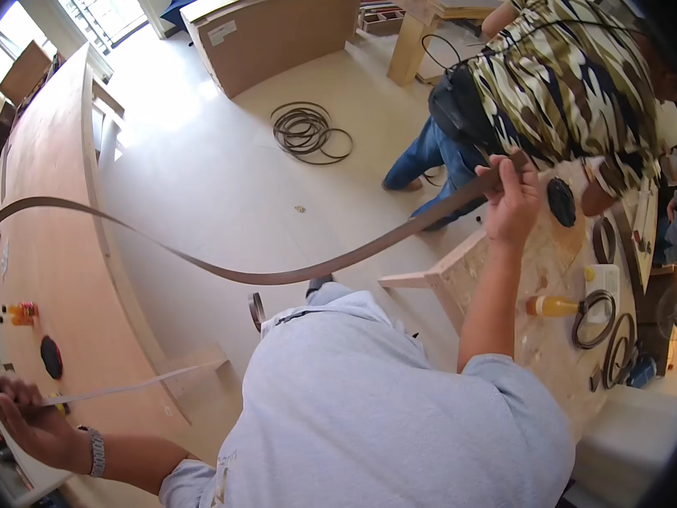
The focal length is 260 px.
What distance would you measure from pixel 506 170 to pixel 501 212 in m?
0.057

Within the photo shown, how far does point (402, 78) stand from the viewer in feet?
4.968

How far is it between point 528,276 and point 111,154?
2.733 m

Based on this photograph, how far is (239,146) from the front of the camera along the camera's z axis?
1.369m

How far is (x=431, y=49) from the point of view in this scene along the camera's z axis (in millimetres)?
1264

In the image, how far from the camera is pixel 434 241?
140.1 centimetres

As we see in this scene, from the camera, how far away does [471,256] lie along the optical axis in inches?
23.35

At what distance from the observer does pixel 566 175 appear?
677 mm

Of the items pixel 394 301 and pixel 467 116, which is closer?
pixel 467 116

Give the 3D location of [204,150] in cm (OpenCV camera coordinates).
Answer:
(-81.7, -64.6, 136.8)

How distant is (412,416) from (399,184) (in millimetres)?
1192

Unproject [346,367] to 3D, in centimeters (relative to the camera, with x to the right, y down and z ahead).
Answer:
(1.0, 12.6, 27.2)

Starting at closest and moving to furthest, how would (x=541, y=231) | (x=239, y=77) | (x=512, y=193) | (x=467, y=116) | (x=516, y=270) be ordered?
(x=512, y=193) < (x=516, y=270) < (x=467, y=116) < (x=541, y=231) < (x=239, y=77)

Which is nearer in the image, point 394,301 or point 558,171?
point 558,171

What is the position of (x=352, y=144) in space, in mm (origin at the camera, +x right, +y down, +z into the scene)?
(85, -644, 1449)

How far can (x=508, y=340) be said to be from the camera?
32.7 centimetres

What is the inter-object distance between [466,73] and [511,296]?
55.8 cm

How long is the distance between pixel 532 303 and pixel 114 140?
9.174 feet

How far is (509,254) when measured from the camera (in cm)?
29.2

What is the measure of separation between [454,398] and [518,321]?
1.862 ft

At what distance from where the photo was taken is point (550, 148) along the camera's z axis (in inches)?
15.82

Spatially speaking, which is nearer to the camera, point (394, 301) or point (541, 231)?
point (541, 231)

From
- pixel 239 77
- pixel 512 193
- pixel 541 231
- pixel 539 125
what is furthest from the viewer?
pixel 239 77
